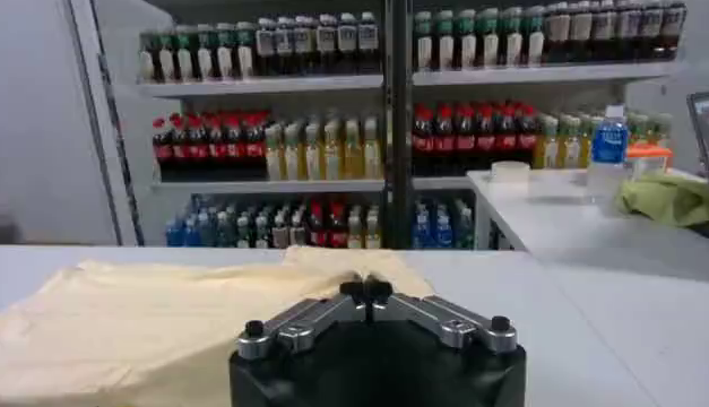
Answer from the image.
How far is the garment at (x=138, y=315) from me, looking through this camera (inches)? about 18.0 in
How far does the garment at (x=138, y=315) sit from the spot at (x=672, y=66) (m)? about 1.632 m
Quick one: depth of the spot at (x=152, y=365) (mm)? about 372 mm
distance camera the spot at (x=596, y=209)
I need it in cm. about 78.2 cm
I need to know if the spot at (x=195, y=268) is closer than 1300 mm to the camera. yes
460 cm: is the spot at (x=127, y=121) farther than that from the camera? no
